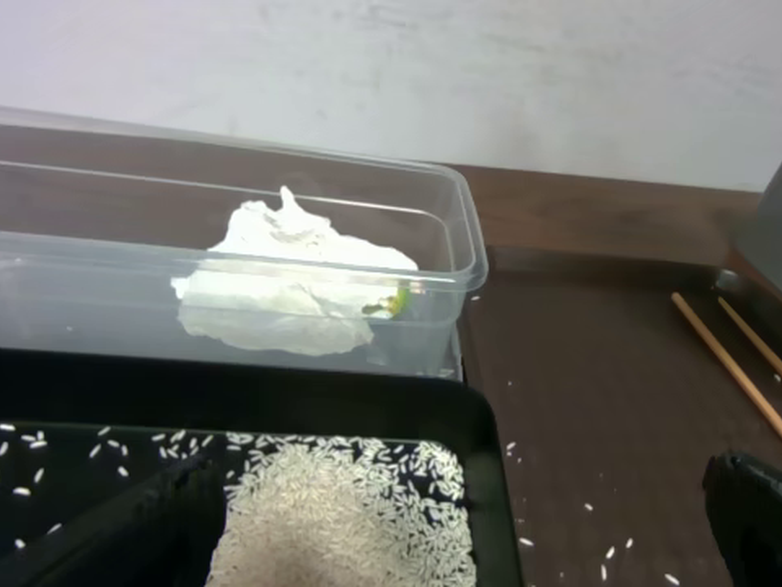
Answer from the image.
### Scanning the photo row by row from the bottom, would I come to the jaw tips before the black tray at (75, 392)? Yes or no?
Yes.

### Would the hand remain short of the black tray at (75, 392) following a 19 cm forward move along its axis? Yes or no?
No

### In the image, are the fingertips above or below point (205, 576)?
In the image, the fingertips are above point (205, 576).

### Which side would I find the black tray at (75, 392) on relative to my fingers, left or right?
That's left.

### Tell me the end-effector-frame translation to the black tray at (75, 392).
It's 18.5 cm left, 8.1 cm down and 13.4 cm forward in the gripper's frame.

